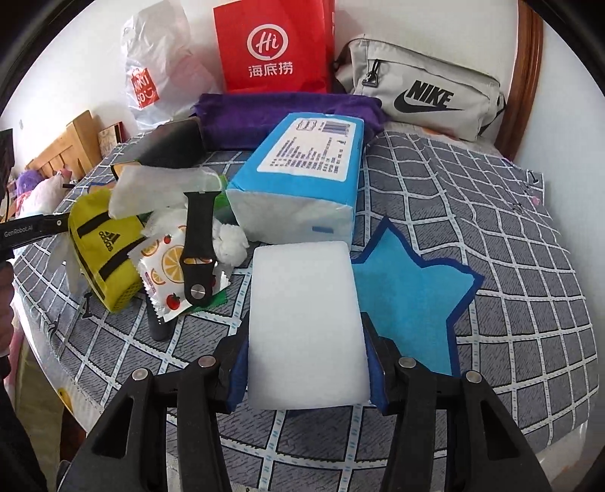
If the image were displayed upside down on a monitor, which of the blue tissue pack located at column 295, row 190 or the white sponge block located at column 307, row 359 would a viewer see further down the screen? Answer: The blue tissue pack.
Using a depth slice that isolates whichever of the white sponge block located at column 307, row 359 and the blue tissue pack located at column 295, row 190 is nearer, would the slice exclude the blue tissue pack located at column 295, row 190? Answer: Yes.
